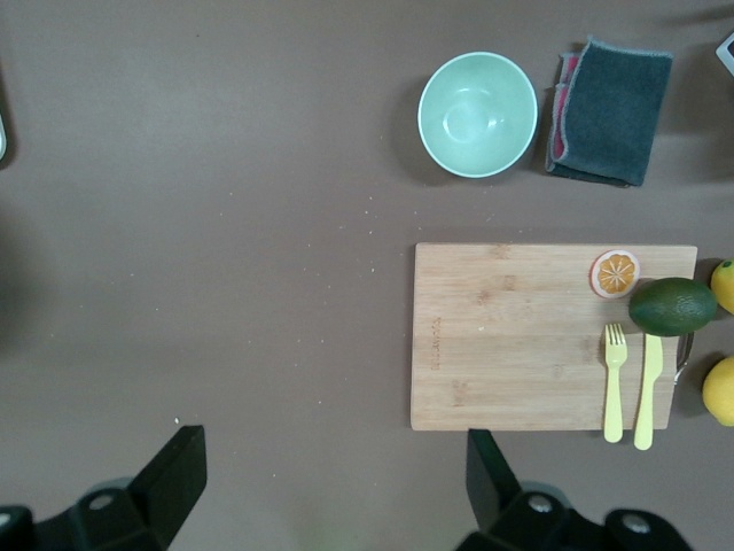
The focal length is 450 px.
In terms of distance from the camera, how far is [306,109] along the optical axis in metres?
0.490

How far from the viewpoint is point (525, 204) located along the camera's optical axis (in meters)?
0.514

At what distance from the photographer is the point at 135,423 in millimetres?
576

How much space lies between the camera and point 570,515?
10.2cm

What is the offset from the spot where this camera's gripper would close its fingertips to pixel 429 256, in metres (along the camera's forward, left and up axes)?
(0.349, -0.080, 0.084)

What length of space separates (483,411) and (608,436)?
0.531ft

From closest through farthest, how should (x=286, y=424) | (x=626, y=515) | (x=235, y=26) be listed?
(x=626, y=515) < (x=235, y=26) < (x=286, y=424)

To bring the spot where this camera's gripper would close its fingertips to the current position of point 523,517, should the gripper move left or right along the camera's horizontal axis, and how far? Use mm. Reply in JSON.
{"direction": "right", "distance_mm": 46}

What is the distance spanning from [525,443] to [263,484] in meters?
0.355

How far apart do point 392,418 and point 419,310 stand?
154 millimetres

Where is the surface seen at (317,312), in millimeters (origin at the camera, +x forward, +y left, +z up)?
(542, 64, -43)

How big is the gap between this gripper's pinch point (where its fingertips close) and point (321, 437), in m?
0.446

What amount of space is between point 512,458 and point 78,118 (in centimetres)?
67.0

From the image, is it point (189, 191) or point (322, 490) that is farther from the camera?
point (322, 490)

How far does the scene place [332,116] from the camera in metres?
0.492

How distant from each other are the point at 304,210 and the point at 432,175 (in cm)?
15.3

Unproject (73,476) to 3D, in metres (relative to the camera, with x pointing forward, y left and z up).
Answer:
(0.593, 0.399, -0.269)

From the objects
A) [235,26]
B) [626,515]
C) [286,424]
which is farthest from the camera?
[286,424]

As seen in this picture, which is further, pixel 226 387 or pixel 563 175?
pixel 226 387

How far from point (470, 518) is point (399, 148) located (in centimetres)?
50.2

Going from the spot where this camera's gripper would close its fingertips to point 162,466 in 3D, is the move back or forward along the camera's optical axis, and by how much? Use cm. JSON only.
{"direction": "back", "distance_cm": 4.2}

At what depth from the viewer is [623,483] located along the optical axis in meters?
0.596

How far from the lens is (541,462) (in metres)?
0.588

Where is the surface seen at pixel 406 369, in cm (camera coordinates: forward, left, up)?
(55.9, -4.6, -11.5)

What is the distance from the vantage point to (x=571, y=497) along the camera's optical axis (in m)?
0.600

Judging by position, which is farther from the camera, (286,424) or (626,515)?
(286,424)

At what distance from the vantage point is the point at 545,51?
0.478 m
